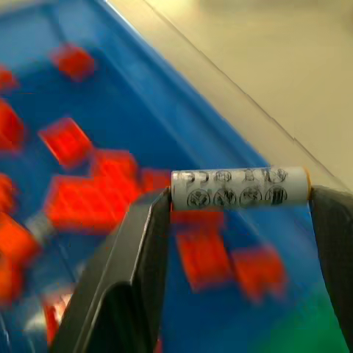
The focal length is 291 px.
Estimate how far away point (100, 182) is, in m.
0.203
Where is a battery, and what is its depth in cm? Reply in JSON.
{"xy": [240, 188], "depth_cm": 9.8}
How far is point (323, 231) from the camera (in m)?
0.085
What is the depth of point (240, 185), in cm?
9.8
